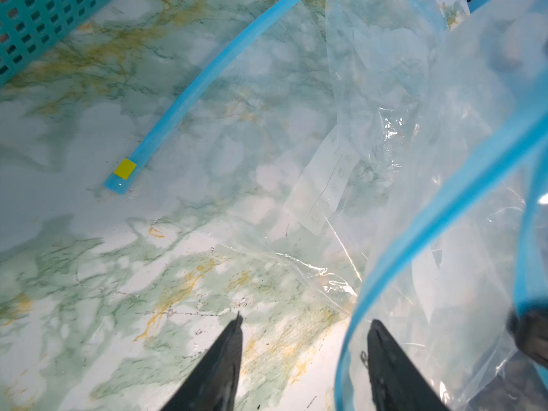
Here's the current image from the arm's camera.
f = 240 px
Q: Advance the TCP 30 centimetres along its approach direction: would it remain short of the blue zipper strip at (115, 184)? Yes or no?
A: No
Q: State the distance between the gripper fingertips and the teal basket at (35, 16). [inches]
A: 9.5 inches
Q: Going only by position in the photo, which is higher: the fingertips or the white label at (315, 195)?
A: The white label at (315, 195)
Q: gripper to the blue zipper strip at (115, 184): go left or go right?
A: Left
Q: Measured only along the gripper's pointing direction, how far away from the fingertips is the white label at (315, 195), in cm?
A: 18.7 centimetres
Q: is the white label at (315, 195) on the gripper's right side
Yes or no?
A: Yes
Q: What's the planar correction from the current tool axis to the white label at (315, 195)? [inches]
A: Right: 0.7 inches, then down: 1.5 inches
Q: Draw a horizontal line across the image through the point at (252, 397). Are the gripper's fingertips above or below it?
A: Above
